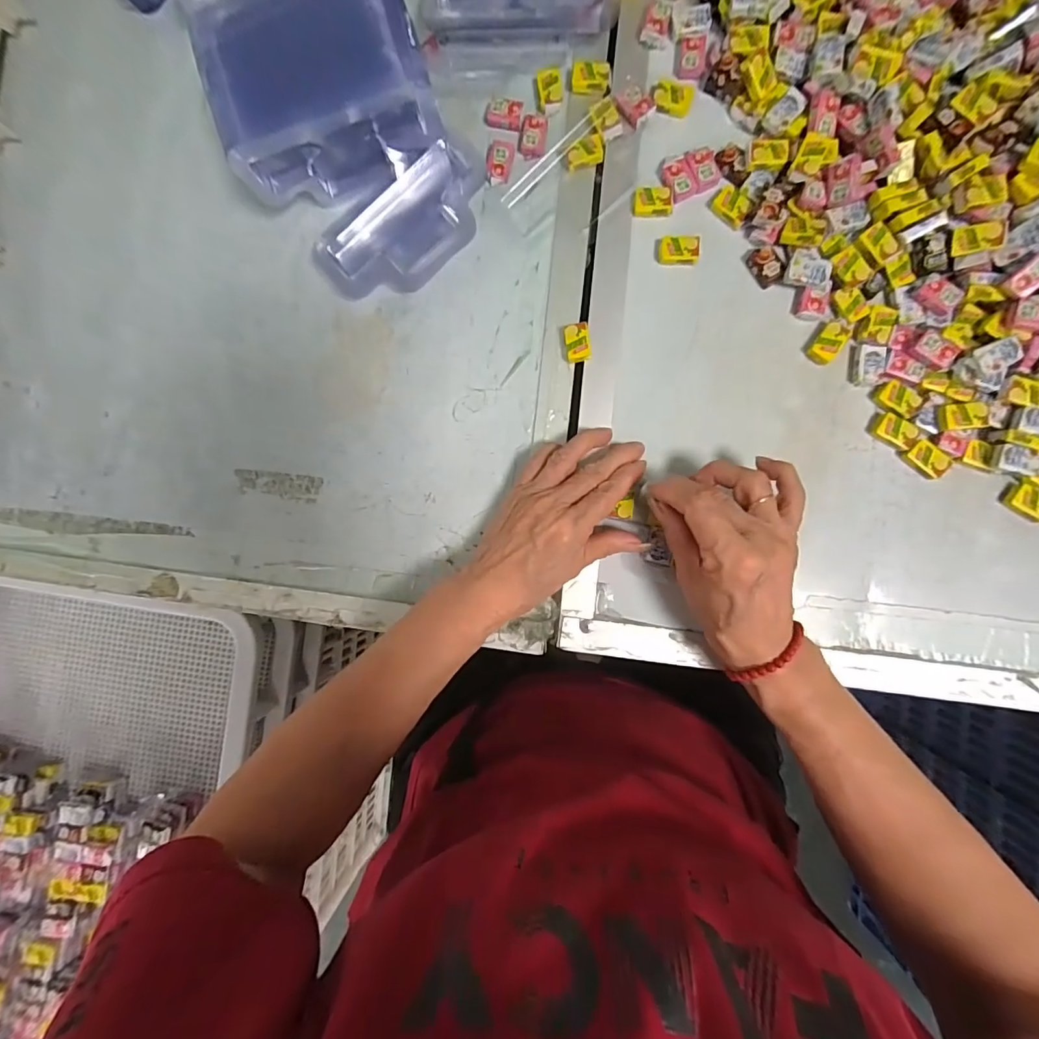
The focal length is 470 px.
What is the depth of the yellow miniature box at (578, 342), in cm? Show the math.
Opposite edges: (576, 322), (576, 363)
True size ≈ 2.9 cm
Apparent size = 363 - 322 = 41 px
Depth = focal length * true size / apparent size = 470 * 2.9 / 41 = 33.2 cm
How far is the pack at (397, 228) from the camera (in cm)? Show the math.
Opposite edges: (333, 285), (482, 167)
True size ≈ 14.2 cm
Apparent size = sqrt((482 - 333)^2 + (285 - 167)^2) = 190 px
Depth = focal length * true size / apparent size = 470 * 14.2 / 190 = 35.1 cm
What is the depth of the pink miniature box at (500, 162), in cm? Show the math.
Opposite edges: (504, 139), (493, 185)
True size ≈ 3.5 cm
Apparent size = sqrt((504 - 493)^2 + (185 - 139)^2) = 47 px
Depth = focal length * true size / apparent size = 470 * 3.5 / 47 = 35.0 cm
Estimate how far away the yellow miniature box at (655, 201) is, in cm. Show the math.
Opposite edges: (631, 203), (673, 203)
True size ≈ 3.0 cm
Apparent size = 673 - 631 = 42 px
Depth = focal length * true size / apparent size = 470 * 3.0 / 42 = 33.6 cm
